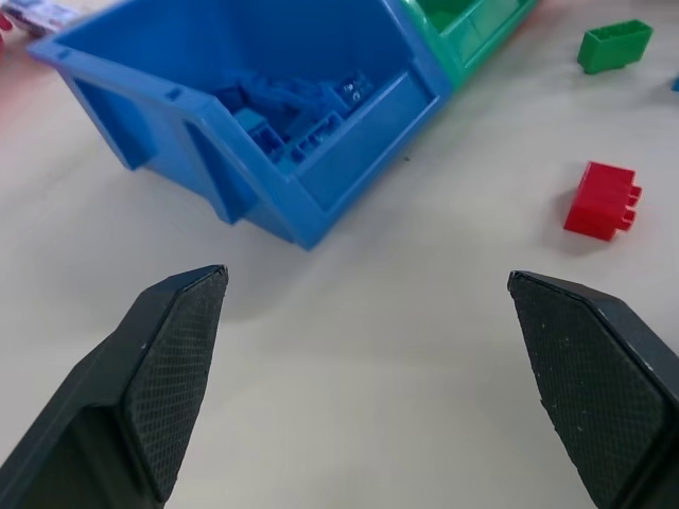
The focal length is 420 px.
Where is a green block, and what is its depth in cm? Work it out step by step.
Position in the image: (613, 47)
Endpoints: (610, 26), (620, 67)
Size in the image = √((620 − 610)² + (67 − 26)²) = 42 px
Actual size ≈ 2.6 cm
Depth = focal length × actual size ÷ size in the image = 420 × 2.6 ÷ 42 = 26.0 cm
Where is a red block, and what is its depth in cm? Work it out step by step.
Position in the image: (607, 195)
Endpoints: (576, 193), (631, 209)
Size in the image = √((631 − 576)² + (209 − 193)²) = 57 px
Actual size ≈ 2.4 cm
Depth = focal length × actual size ÷ size in the image = 420 × 2.4 ÷ 57 = 17.7 cm
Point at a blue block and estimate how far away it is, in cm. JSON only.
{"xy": [163, 92], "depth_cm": 17.1}
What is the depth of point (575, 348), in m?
0.076
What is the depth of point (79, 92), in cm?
23.7
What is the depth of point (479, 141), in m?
0.247
